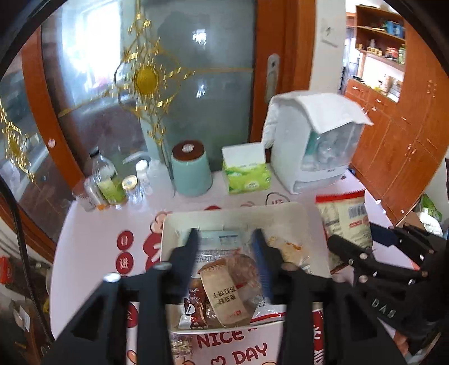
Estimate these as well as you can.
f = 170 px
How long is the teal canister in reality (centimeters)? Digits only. 16.3
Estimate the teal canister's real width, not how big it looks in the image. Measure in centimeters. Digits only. 10.1
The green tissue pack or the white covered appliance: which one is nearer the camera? white covered appliance
